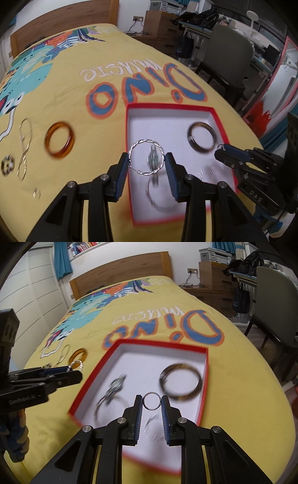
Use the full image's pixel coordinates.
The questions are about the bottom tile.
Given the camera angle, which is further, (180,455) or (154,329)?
(154,329)

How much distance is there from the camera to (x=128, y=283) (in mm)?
1026

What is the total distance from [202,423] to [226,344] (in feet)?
0.69

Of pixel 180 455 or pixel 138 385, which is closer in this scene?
pixel 180 455

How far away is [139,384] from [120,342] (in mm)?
118

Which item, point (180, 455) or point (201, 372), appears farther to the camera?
point (201, 372)

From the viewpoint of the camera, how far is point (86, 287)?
48.59 inches

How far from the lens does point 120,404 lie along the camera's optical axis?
193mm

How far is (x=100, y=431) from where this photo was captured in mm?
65

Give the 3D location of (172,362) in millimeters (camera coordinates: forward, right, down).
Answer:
(231, 42, -13)

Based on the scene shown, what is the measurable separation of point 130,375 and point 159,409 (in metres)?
0.10

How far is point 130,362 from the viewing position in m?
0.26

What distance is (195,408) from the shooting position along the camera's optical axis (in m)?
0.16

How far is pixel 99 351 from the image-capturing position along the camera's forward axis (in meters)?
0.30

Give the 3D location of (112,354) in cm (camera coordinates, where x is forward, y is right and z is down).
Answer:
(25.3, -9.1, -3.5)

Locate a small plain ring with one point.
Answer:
[152,401]

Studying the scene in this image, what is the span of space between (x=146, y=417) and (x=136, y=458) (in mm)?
68

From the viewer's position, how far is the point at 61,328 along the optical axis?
62.6cm
